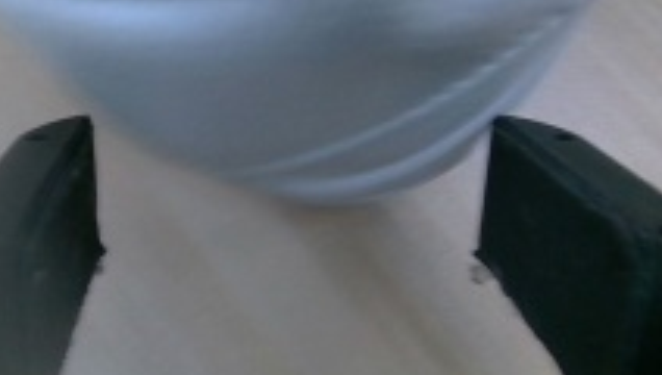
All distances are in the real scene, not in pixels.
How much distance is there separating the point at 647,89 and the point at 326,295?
3.20 inches

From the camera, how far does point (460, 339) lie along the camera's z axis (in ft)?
0.502

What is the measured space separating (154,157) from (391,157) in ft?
0.177

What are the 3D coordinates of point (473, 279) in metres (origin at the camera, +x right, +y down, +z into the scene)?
(0.029, 0.019, 0.152)

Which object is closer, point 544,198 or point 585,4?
point 544,198

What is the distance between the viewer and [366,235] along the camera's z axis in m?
0.151

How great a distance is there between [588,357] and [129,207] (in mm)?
98

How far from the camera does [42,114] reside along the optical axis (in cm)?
14.5

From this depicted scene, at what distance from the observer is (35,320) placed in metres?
0.071

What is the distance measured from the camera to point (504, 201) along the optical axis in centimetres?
9.9

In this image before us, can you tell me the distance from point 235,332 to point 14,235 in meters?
0.087

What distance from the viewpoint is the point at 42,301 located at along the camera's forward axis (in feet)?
0.237

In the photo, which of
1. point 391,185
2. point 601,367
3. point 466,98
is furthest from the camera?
point 391,185

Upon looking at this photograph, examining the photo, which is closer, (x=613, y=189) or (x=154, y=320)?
(x=613, y=189)

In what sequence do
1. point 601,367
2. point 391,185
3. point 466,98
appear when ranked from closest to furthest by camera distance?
1. point 601,367
2. point 466,98
3. point 391,185

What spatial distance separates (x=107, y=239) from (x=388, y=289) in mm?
62

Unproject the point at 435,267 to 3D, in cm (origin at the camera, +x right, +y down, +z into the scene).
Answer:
(2.2, 1.7, 15.2)

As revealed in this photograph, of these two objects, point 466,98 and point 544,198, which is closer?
point 544,198

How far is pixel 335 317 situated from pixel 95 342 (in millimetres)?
53

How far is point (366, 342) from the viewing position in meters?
0.152

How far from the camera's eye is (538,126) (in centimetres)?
9.9

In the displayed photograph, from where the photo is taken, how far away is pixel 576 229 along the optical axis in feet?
0.274

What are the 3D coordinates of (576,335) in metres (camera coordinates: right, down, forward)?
(0.028, 0.017, 0.086)
